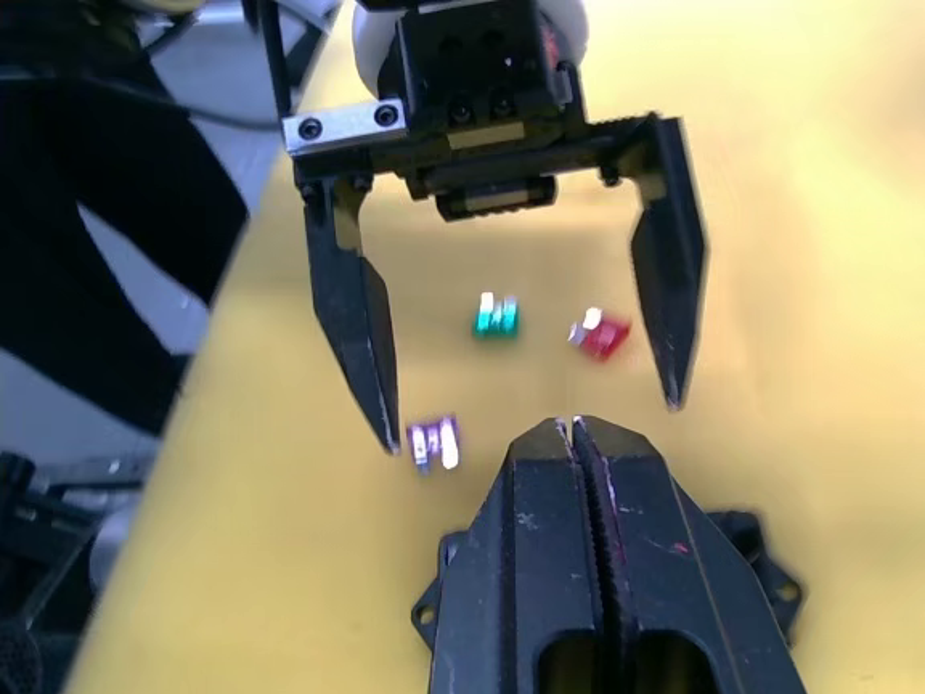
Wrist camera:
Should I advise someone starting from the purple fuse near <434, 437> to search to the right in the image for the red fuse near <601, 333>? yes
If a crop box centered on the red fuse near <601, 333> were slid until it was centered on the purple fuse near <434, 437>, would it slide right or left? left
